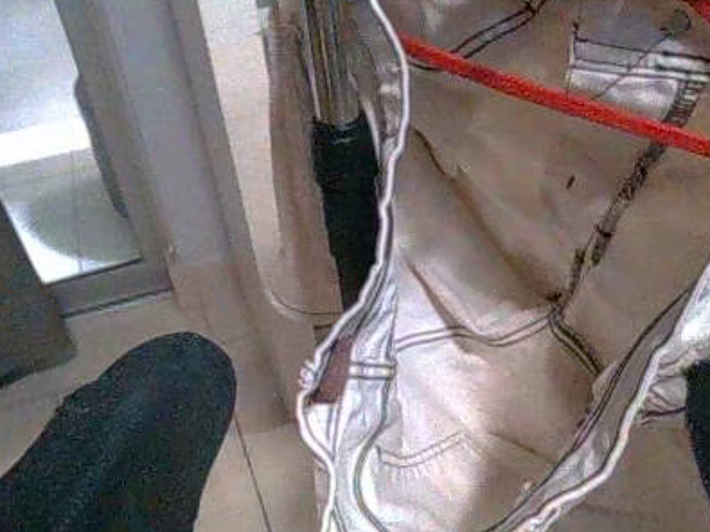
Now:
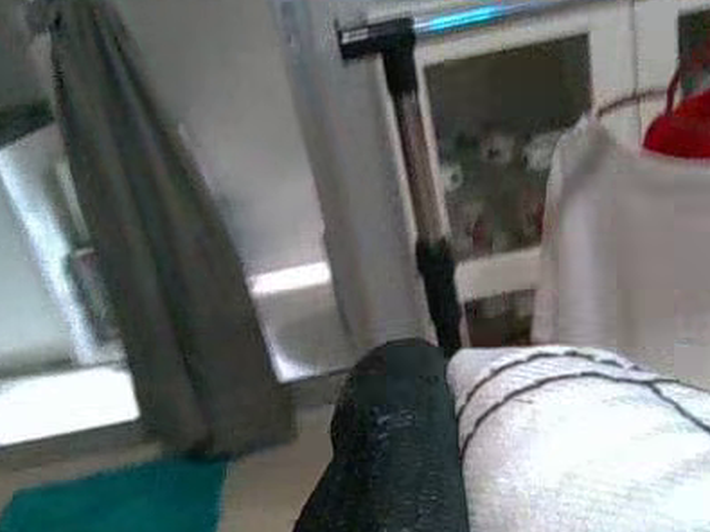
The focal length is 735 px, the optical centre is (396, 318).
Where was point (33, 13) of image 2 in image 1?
out of view
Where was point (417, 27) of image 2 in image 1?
out of view
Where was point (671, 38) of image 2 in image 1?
out of view
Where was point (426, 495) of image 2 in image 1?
on the gripper
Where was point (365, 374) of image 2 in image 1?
on the gripper
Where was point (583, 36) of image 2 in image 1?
out of view
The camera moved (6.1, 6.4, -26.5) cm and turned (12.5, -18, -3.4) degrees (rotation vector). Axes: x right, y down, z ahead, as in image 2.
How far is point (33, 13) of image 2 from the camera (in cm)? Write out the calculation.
Same point in image 1: out of view, so can't triangulate
Estimated depth ≈ 118.5 cm
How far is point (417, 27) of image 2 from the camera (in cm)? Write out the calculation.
Same point in image 1: out of view, so can't triangulate
Estimated depth ≈ 54.9 cm
